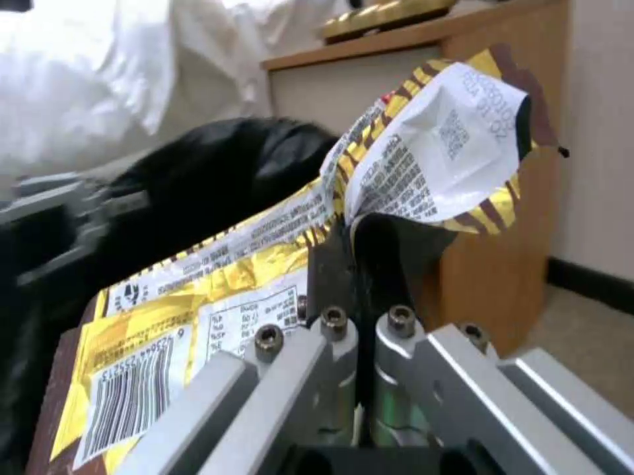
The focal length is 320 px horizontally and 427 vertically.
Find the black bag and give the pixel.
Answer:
[218,165]

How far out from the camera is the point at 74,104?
488mm

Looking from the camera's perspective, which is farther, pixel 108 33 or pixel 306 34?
pixel 306 34

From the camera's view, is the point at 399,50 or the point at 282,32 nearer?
the point at 399,50

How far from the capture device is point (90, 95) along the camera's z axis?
1.625 feet

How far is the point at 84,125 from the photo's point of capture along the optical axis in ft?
1.62

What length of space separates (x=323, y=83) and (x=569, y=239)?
21.53 inches

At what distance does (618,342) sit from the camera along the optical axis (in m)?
0.56

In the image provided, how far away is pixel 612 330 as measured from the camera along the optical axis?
581 millimetres

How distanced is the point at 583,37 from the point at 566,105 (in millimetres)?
84

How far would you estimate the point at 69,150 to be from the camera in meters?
0.49

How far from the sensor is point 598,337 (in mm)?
575

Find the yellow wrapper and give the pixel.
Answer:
(218, 283)

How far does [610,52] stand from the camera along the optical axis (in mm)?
509

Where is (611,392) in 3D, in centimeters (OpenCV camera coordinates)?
(45.6, 18.0, 49.5)

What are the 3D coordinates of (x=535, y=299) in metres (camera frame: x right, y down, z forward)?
(0.431, 0.091, 0.632)

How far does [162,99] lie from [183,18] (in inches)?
3.80

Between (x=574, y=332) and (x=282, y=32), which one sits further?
(x=282, y=32)

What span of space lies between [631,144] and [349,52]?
486 mm
